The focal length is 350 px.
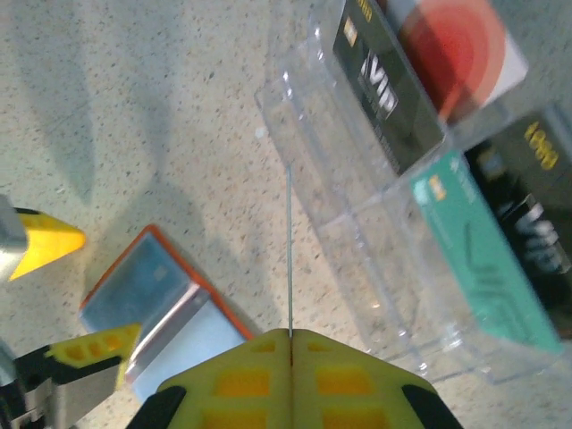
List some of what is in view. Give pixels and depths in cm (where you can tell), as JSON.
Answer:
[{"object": "teal card", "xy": [483, 259], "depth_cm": 15.0}, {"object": "clear tray", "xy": [357, 232]}, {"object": "black card", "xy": [380, 75], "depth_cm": 16.9}, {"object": "card holder", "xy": [147, 305], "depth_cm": 26.4}, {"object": "red-and-white card", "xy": [456, 54], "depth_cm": 14.2}]

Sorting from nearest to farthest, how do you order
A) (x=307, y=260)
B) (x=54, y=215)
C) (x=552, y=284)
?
(x=552, y=284)
(x=307, y=260)
(x=54, y=215)

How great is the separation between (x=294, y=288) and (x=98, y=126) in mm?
218

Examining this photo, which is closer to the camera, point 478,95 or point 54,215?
point 478,95

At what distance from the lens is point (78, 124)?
12.01 inches

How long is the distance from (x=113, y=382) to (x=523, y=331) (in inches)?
8.72

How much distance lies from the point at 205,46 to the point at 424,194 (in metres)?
0.213

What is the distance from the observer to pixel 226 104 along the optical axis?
0.891 feet

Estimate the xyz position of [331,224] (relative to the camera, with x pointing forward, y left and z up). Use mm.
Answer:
(246, -31, -5)

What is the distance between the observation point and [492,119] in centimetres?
13.8

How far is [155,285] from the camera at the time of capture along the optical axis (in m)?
0.264

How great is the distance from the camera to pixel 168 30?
11.37 inches

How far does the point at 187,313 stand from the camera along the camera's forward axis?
25.5 centimetres

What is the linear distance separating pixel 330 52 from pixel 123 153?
7.28 inches

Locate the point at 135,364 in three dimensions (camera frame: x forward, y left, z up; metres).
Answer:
(0.264, 0.115, -0.111)

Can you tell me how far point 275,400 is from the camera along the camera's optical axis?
5.9cm

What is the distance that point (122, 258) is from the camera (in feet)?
0.919

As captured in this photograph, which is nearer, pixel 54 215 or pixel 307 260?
pixel 307 260
